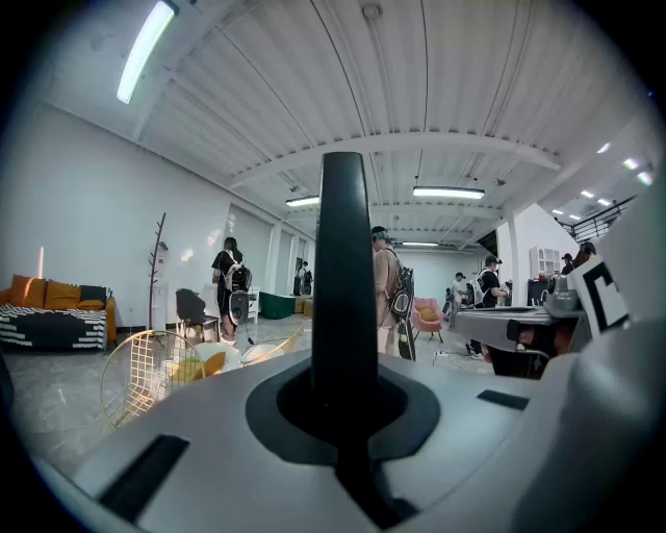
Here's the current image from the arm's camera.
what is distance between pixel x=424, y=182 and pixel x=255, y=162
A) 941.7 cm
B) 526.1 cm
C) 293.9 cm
C) 293.9 cm
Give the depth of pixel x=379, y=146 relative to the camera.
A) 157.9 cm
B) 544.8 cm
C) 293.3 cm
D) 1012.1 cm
A) 157.9 cm
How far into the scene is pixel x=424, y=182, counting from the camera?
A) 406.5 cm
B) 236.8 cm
B) 236.8 cm
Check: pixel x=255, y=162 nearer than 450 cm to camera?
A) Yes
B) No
A) Yes
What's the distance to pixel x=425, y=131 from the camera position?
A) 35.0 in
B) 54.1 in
B) 54.1 in
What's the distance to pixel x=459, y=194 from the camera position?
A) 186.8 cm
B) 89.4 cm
A) 186.8 cm
